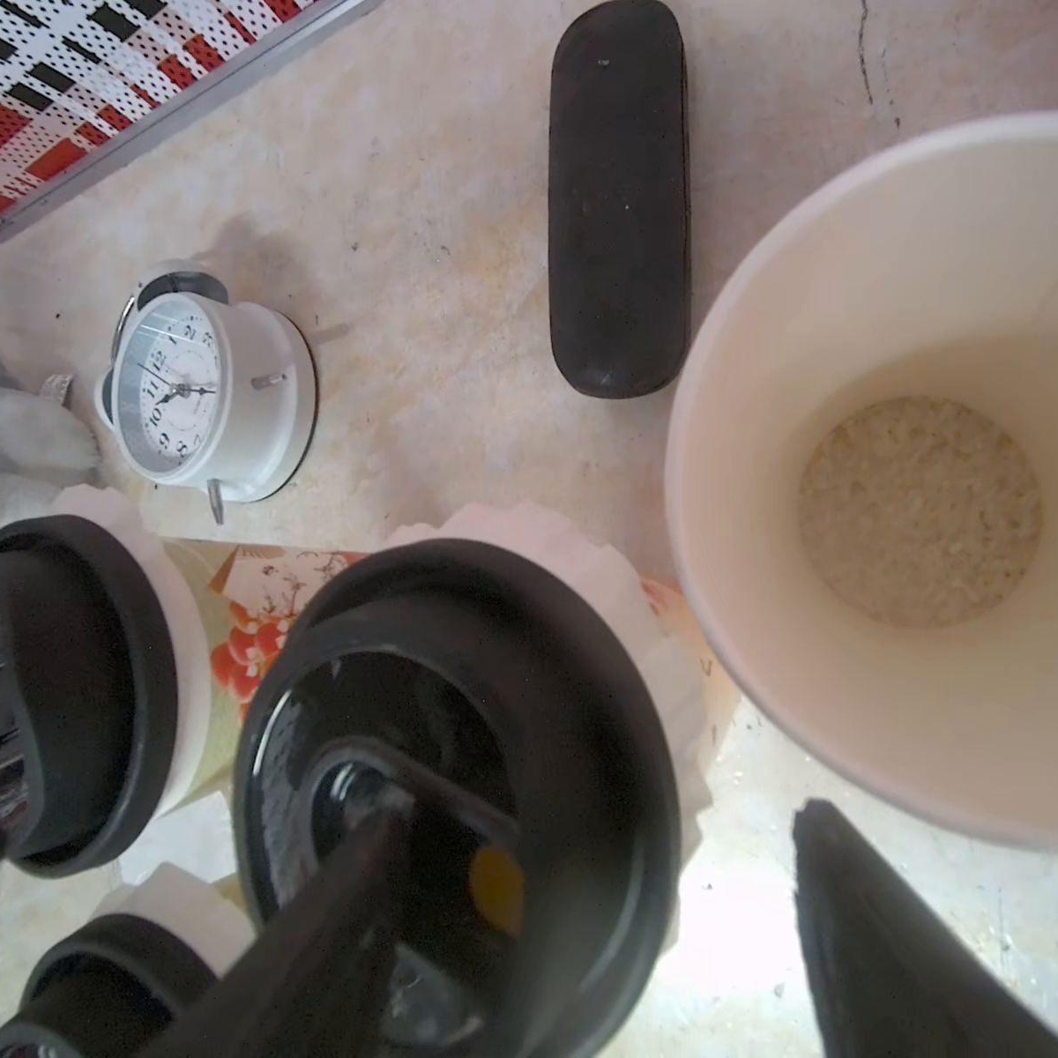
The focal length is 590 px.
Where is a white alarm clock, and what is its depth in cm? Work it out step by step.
Pixel: (209, 387)
Opposite edges: (115, 334), (304, 452)
Apparent span = √((304 - 115)² + (452 - 334)²) = 223 px
Actual span ≈ 13.2 cm
Distance from the camera = focal length · actual span / apparent span = 590 · 13.2 / 223 = 34.9 cm
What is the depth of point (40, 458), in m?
0.42
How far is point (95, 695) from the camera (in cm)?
14.5
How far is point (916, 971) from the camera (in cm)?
6.3
